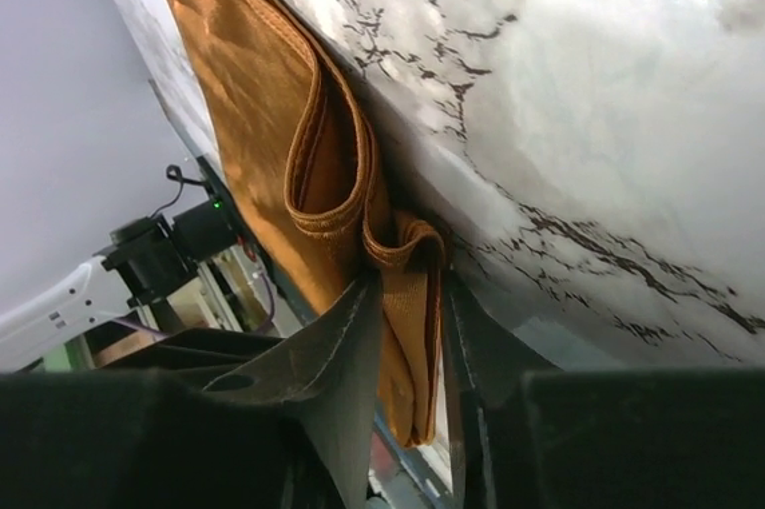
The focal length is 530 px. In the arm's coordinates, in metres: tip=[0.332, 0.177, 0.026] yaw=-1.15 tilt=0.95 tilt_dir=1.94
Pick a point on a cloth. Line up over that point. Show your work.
Cloth: pixel (298, 146)
Where the gripper would land: (430, 269)
Gap right in the picture ≈ -0.049 m
Gap up in the picture ≈ 0.021 m
Picture right, in the arm's axes = (cos(yaw), sin(yaw)) = (cos(-1.15), sin(-1.15)) = (0.408, -0.913)
Picture up, in the arm's axes = (-sin(yaw), cos(yaw)) = (0.913, 0.408)
Move = gap right × picture right + gap up × picture up = -0.049 × (0.408, -0.913) + 0.021 × (0.913, 0.408) = (-0.001, 0.053) m
Goal = tip + move = (0.332, 0.177) + (-0.001, 0.053) = (0.331, 0.230) m
Distance to move = √((-0.001)² + 0.053²) = 0.053 m
Lined up to begin with (within 0.02 m)? 0.053 ≥ 0.02, so no
